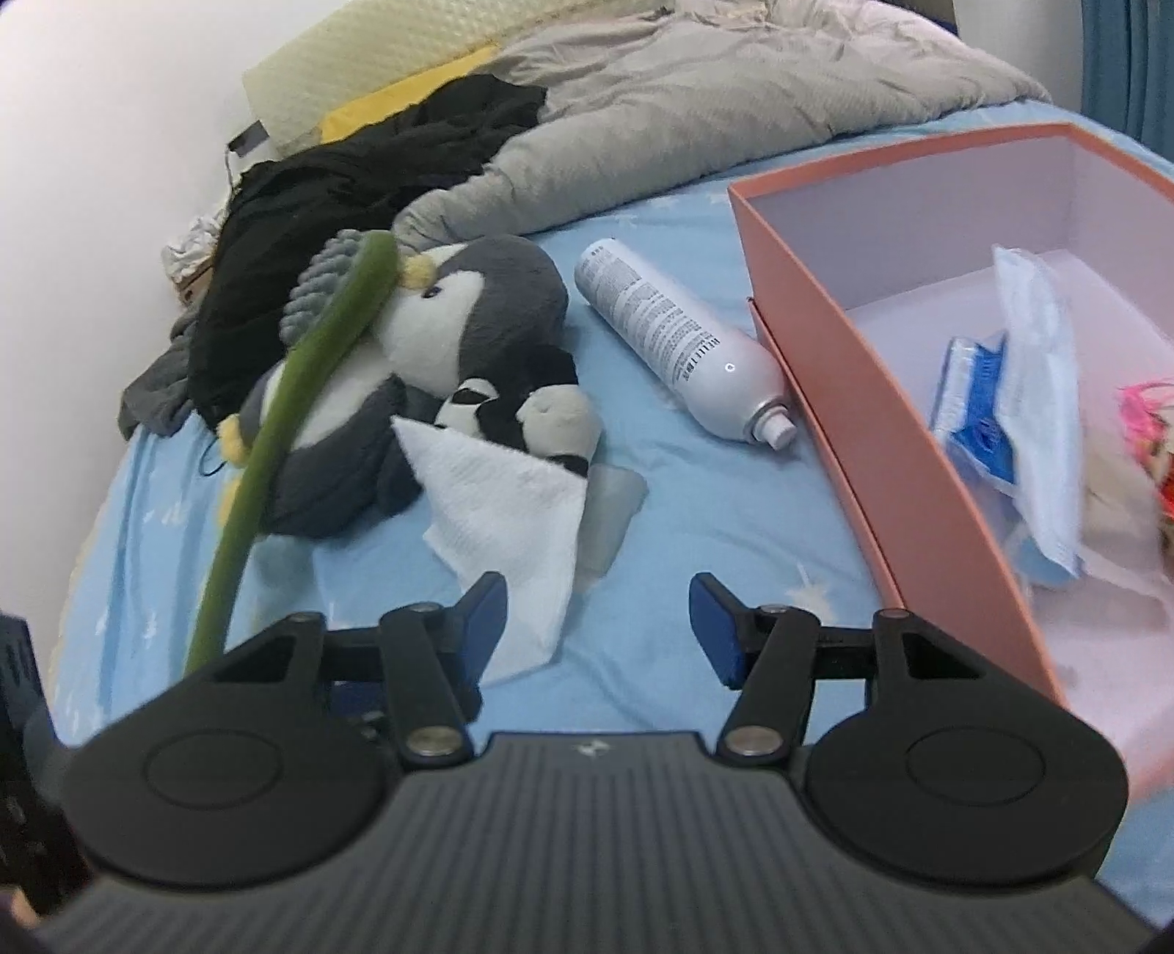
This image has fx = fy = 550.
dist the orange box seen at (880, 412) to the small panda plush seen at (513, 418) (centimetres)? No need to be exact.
22 centimetres.
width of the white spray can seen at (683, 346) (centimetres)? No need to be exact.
5 centimetres.
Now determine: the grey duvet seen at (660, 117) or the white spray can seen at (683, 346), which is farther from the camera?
The grey duvet.
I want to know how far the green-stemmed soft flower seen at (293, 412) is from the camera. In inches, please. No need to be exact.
13 inches.
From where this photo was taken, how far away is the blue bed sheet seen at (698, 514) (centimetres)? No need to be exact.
30 centimetres.
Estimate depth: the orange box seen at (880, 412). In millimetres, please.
176 millimetres.
